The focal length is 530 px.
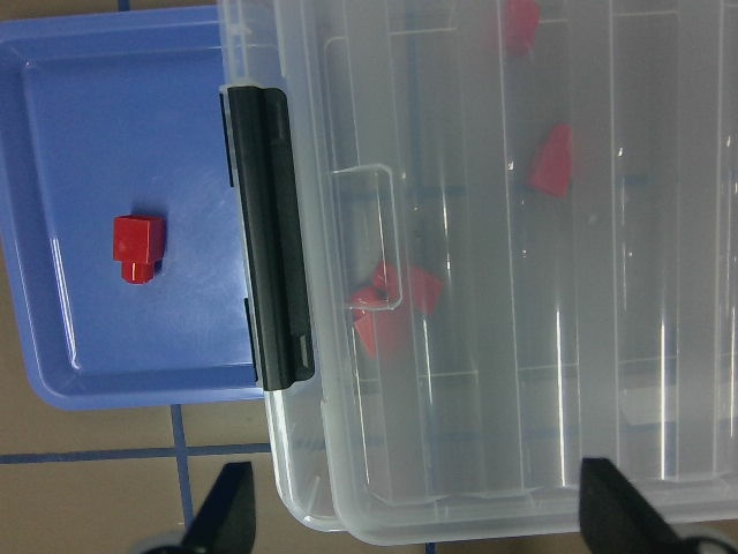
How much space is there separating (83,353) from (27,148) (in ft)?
0.62

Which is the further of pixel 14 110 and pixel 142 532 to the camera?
pixel 142 532

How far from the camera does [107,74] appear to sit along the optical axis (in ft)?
1.49

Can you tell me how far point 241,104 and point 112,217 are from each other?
9.84 inches

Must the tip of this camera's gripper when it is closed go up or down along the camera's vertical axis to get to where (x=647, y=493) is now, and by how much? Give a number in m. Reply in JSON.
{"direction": "down", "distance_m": 0.065}

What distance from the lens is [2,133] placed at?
1.447 feet

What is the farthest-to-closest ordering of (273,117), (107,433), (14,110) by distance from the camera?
(107,433) > (14,110) > (273,117)

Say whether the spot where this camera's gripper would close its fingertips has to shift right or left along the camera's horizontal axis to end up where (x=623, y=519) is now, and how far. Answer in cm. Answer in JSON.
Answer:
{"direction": "right", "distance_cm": 4.3}

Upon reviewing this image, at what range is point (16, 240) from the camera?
0.46m

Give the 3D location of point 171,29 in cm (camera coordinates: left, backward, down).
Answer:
(16.2, -43.0, -20.1)

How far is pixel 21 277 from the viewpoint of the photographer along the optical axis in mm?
461

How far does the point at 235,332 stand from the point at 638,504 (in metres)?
0.42

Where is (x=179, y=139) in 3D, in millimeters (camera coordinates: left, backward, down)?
(167, -463, -121)

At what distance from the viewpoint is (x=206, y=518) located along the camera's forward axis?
0.12 metres

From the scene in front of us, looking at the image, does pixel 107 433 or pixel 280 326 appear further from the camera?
pixel 107 433

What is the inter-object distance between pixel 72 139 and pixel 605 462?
48.6 centimetres

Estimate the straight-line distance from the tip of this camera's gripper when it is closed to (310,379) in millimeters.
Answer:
174

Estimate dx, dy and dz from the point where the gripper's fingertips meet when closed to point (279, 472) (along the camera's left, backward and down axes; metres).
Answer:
(0.069, -0.166, 0.061)

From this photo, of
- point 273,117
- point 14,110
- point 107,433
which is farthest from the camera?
point 107,433

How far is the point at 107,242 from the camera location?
0.48 m

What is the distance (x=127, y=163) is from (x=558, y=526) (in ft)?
1.42

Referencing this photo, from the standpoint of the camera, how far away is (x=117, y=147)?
1.524 feet

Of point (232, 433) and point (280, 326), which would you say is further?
point (232, 433)

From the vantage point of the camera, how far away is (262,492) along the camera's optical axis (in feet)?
1.72

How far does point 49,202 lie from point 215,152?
15.5cm

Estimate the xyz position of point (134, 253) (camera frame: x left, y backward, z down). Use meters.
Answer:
(0.203, -0.456, -0.022)

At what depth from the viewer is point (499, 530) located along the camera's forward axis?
31.3 centimetres
